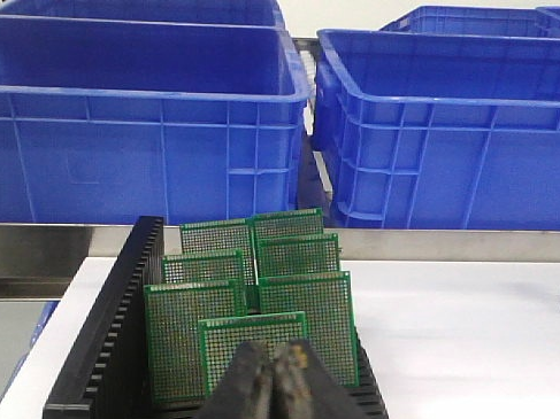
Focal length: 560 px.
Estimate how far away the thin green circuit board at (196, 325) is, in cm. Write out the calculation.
Real size ~ 7.5 cm
Edges: (194, 282), (201, 397)
Size in the image = sqrt((201 - 194)**2 + (397 - 282)**2) = 115 px
Depth = focal length * real size / size in the image = 560 * 7.5 / 115 = 36.5 cm
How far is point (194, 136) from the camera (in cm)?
55.7
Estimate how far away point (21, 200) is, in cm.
58.7
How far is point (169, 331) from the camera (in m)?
0.366
